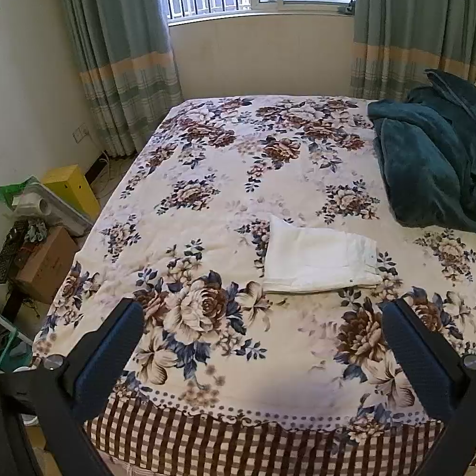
the white pants overall length:
31.5 cm
the white pants/the bed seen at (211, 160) closer to camera:
the white pants
